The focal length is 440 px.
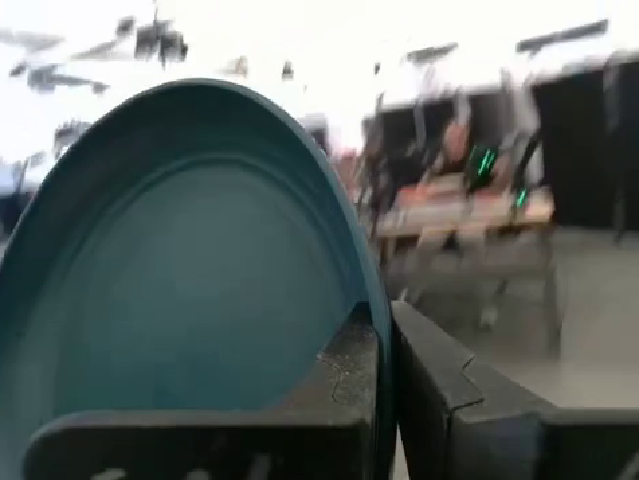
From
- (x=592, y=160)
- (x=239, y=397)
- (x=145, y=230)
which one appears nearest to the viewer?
(x=239, y=397)

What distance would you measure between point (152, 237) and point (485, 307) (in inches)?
122.92

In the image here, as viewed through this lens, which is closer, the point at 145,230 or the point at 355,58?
the point at 145,230

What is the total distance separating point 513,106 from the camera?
3124mm

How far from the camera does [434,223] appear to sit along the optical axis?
7.415 ft

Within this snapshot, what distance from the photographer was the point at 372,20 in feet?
11.790

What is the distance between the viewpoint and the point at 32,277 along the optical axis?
0.195m

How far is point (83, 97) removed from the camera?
13.147 ft

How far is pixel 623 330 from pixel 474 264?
97.6 cm

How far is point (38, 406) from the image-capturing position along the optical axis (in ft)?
0.607

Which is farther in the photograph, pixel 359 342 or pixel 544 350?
pixel 544 350

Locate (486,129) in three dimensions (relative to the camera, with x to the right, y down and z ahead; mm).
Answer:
(1242, -816, 3177)

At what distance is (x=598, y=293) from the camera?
3.016 metres

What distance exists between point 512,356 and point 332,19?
9.745ft

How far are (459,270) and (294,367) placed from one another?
2572mm

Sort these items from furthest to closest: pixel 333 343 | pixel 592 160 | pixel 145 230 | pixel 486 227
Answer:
pixel 592 160
pixel 486 227
pixel 145 230
pixel 333 343

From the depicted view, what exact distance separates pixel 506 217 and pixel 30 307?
218.7cm

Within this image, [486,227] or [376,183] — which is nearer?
[486,227]

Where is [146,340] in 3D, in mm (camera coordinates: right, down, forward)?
(-64, 38, 167)

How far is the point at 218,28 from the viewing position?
12.672 feet

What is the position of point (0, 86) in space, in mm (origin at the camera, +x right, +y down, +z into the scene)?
(-2675, -1288, 3809)

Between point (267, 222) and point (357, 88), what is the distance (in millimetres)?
3788

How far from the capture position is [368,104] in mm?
3706
